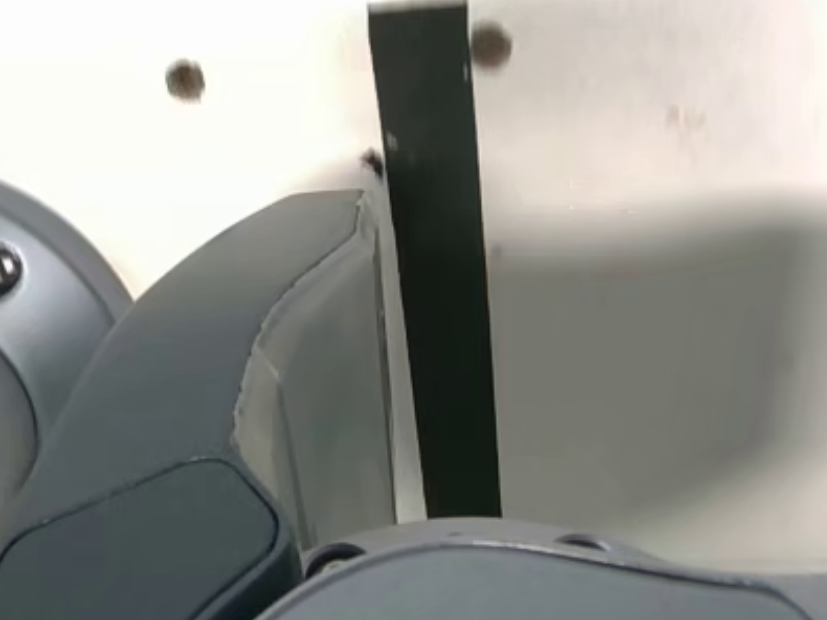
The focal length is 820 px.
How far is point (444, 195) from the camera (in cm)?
18.0
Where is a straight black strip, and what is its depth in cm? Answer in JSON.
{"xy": [421, 42], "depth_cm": 16.6}
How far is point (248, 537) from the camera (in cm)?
6.8
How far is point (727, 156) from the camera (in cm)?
17.0
